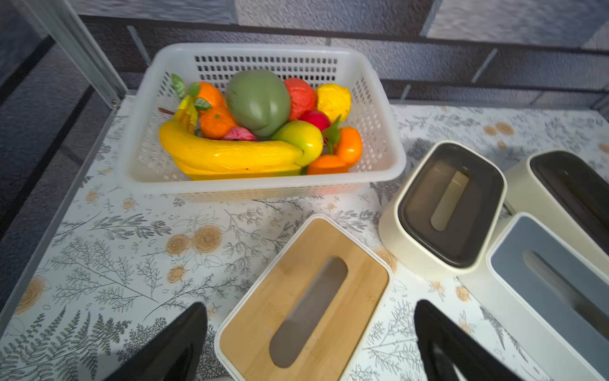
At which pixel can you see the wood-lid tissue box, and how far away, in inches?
column 264, row 313, 8.9 inches
